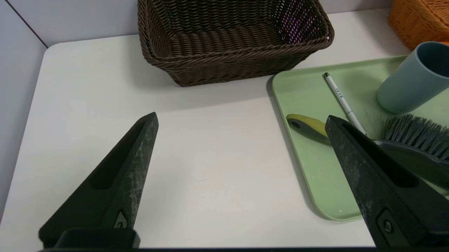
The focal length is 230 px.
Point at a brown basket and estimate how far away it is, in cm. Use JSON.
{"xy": [214, 40], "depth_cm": 46.1}
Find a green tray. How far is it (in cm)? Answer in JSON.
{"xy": [303, 93], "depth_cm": 41.4}
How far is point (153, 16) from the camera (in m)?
0.39
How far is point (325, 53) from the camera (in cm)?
46.8
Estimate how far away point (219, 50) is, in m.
0.45
